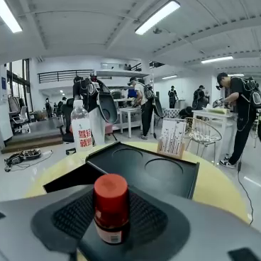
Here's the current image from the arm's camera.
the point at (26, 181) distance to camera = 40.0 in.
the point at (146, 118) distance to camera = 102.8 in.
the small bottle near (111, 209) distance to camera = 3.2 in.
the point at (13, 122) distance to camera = 93.6 in.
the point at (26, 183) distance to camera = 38.9 in.
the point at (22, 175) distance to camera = 43.5 in.
